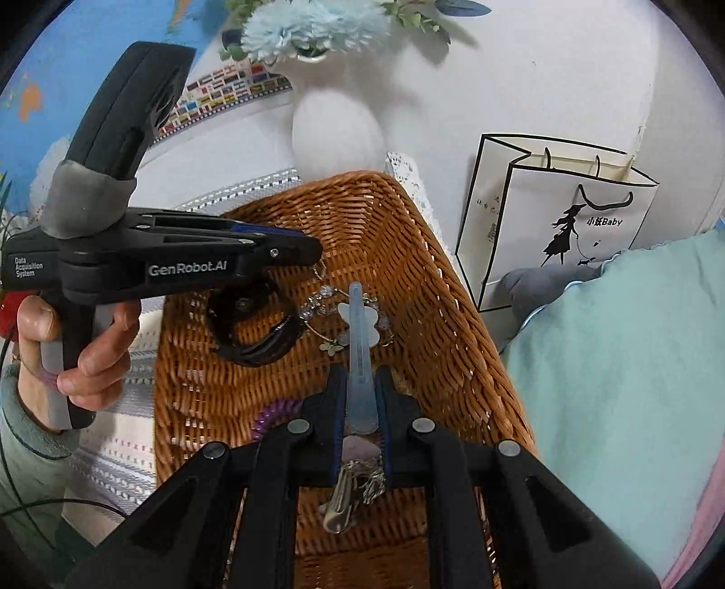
Operator: Find the distance between the surface at x=295, y=212 and the camera.
Robot: 217 mm
Operator: How far is the surface at x=423, y=530 from me, looking through this camera?
Robot: 117 mm
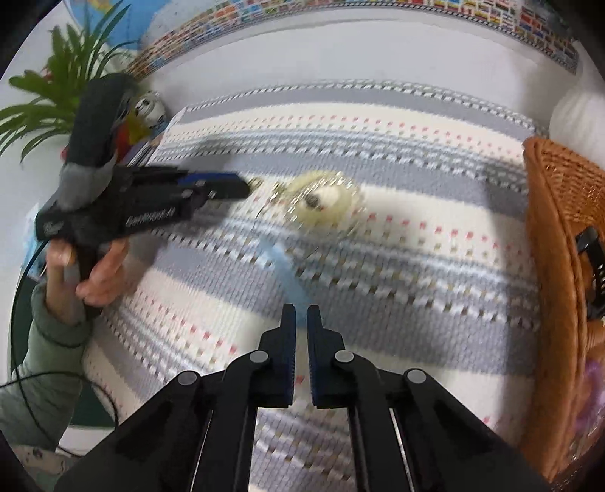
Operator: Find the distance between the surface at x=313, y=64 and the camera.
Robot: 245 mm
Operator: How far is the surface at x=191, y=113 from me, looking through this camera?
Robot: 336 mm
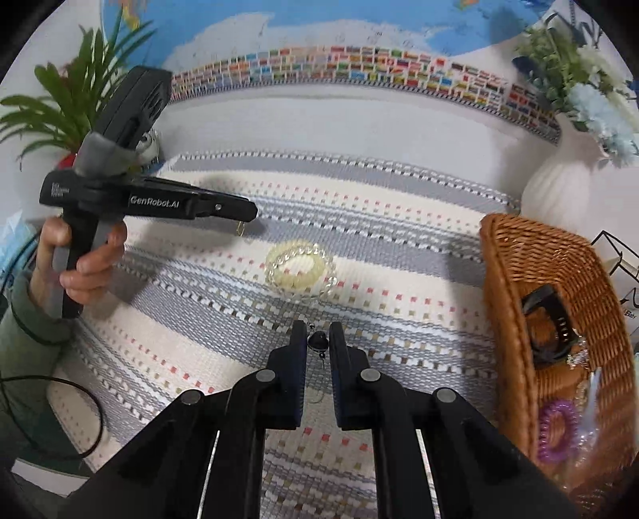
Operator: Find the distance between the surface at x=301, y=373 and the camera.
Robot: 85 mm
Operator: How far is the surface at x=251, y=416 from me, looking through this camera?
Robot: 60 mm
